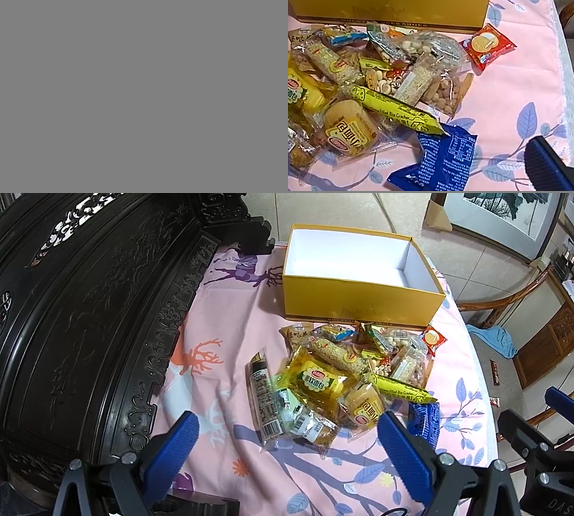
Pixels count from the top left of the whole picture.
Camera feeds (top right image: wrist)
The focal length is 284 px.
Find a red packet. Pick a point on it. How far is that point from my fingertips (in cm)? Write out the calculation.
Where the fingertips would meet: pixel (410, 137), depth ≈ 12.9 cm
Red packet: pixel (487, 46), depth ≈ 41.9 cm
Ahead = object depth - fingertip depth = 41.9 - 12.9 = 29.0 cm
Right of the fingertips ≈ 12.0 cm
Down from the fingertips ≈ -5.7 cm
Total distance = √(ahead² + right² + down²) = √(29.0² + 12.0² + (-5.7)²) = 31.9 cm
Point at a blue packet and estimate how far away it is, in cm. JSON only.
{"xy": [439, 168], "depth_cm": 31.3}
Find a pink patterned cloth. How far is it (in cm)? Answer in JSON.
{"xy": [522, 90], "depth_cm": 40.1}
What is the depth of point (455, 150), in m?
0.332
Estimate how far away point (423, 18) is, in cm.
44.1
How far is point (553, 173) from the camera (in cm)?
8.4
